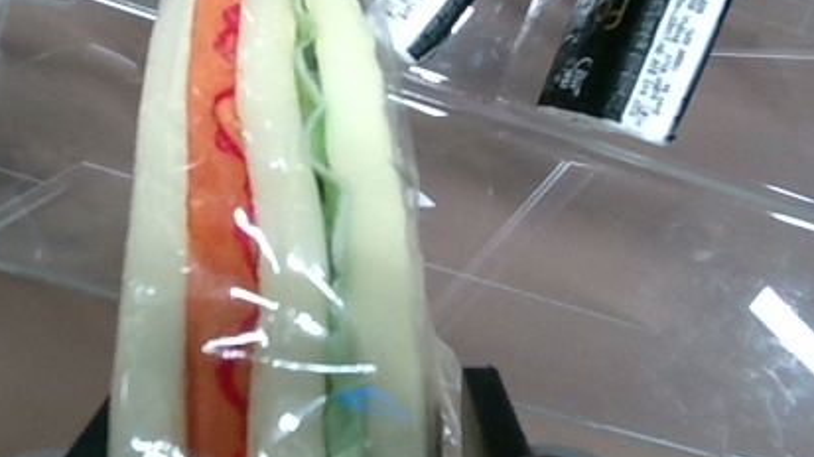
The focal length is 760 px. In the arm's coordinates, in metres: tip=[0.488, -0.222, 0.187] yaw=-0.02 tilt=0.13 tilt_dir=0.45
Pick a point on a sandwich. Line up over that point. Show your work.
Sandwich: at (274, 438)
Where the gripper would land: (317, 393)
Offset right in the image ≈ -0.008 m
Offset up in the image ≈ 0.008 m, ignoring height (the point only appears below the landing spot because of the viewpoint)
Image right, in the arm's axes = (cos(yaw), sin(yaw)) = (cos(-0.02), sin(-0.02)) = (1.000, -0.020)
Image up, in the arm's axes = (-sin(yaw), cos(yaw)) = (0.020, 1.000)
Move = offset right · image right + offset up · image up = -0.008 · (1.000, -0.020) + 0.008 · (0.020, 1.000) = (-0.008, 0.008) m
New position = tip + move = (0.488, -0.222) + (-0.008, 0.008) = (0.480, -0.214) m
Distance to move = √((-0.008)² + 0.008²) = 0.011 m
Lined up already (within 0.02 m)? 0.011 < 0.02, so yes
